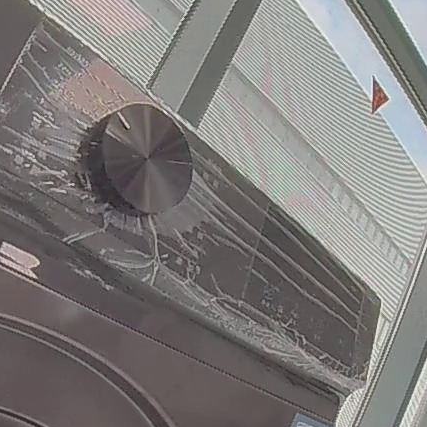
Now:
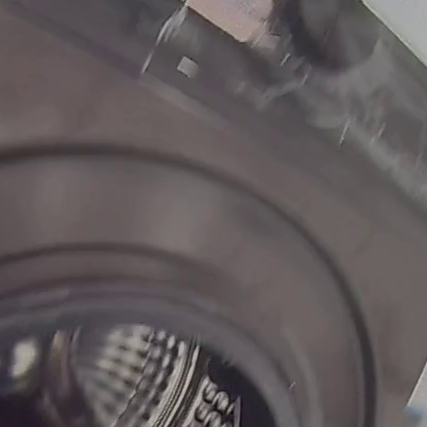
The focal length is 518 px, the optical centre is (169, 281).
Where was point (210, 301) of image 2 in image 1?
out of view
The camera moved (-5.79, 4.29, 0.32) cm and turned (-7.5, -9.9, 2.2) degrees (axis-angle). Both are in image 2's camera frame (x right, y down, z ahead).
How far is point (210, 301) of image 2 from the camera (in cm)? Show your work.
Match in image 1: out of view, so can't triangulate
Depth ~ 28.3 cm
